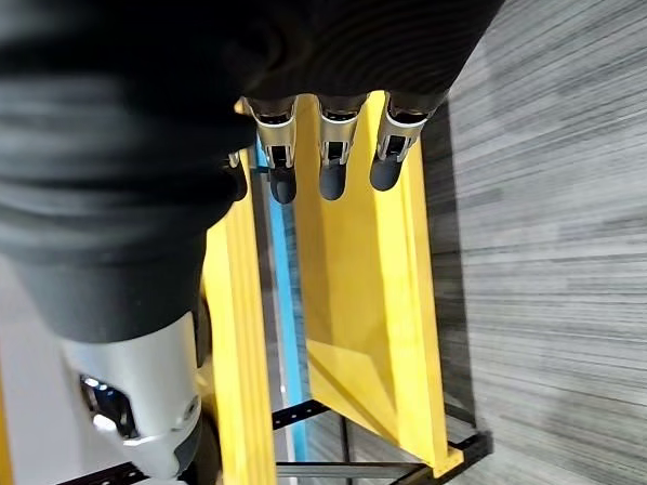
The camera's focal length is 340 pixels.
### Give me the difference in range between the surface at [377, 271] and the surface at [171, 293], the first being farther.
622 mm

### Of the surface at [97, 314] and the surface at [401, 219], which one is farther from the camera?
the surface at [401, 219]

### How much depth separates the surface at [175, 411] from the surface at [458, 437]?
696 mm

